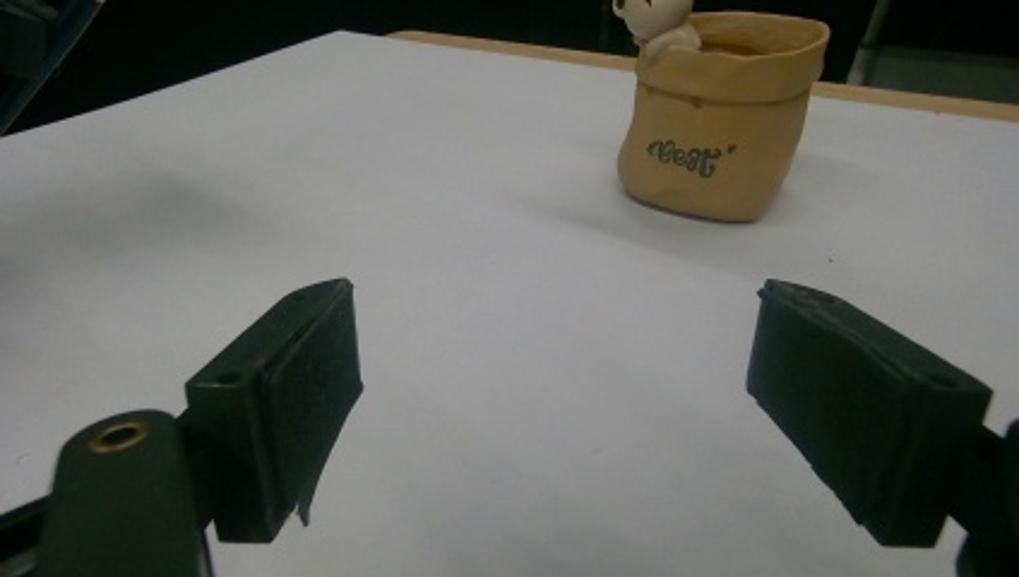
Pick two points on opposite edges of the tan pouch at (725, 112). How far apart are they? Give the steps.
Real size ~ 7.2 cm
Edge pixels: (635, 95), (800, 127)
Apparent size = sqrt((800 - 635)**2 + (127 - 95)**2) = 168 px
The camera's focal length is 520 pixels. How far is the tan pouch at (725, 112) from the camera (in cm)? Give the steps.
Depth = focal length * real size / apparent size = 520 * 7.2 / 168 = 22.3 cm
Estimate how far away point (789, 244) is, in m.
0.233
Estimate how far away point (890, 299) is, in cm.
19.9
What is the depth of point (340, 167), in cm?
33.7
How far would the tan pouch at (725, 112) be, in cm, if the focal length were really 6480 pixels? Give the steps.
Depth = focal length * real size / apparent size = 6480 * 7.2 / 168 = 277.7 cm
